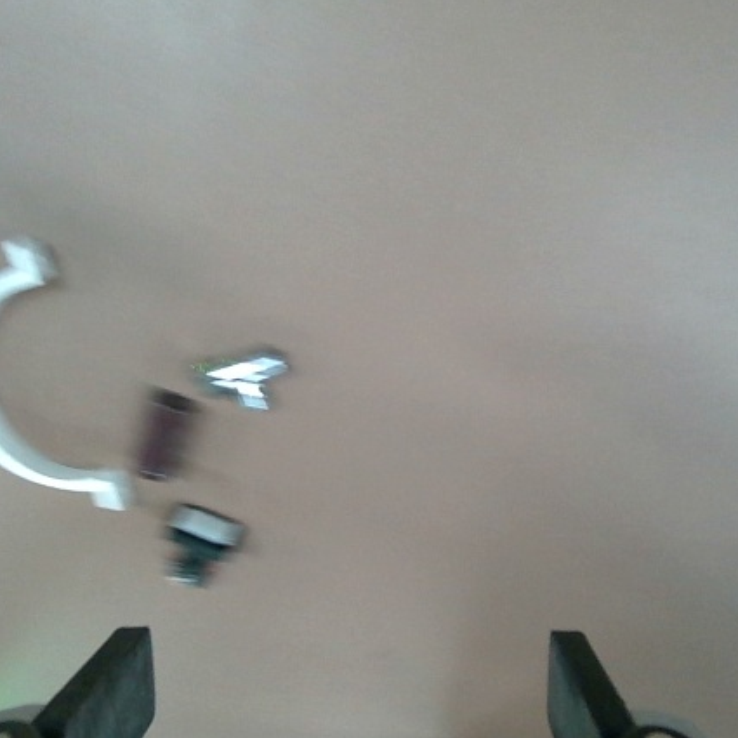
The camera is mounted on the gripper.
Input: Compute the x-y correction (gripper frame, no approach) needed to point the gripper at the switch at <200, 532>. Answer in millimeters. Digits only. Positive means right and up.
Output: -135, -57
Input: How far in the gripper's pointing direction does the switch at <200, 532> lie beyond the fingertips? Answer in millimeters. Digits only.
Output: 338
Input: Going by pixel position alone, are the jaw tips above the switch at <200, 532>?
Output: no
